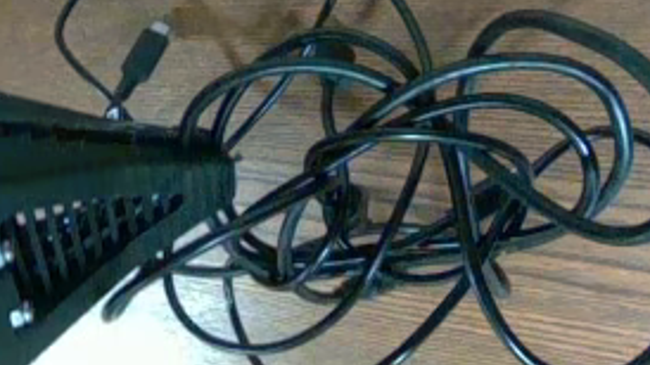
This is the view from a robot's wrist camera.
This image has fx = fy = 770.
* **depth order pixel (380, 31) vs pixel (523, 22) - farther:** pixel (380, 31)
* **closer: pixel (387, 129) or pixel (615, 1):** pixel (387, 129)
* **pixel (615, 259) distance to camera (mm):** 269
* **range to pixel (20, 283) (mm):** 178
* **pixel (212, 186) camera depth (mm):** 198
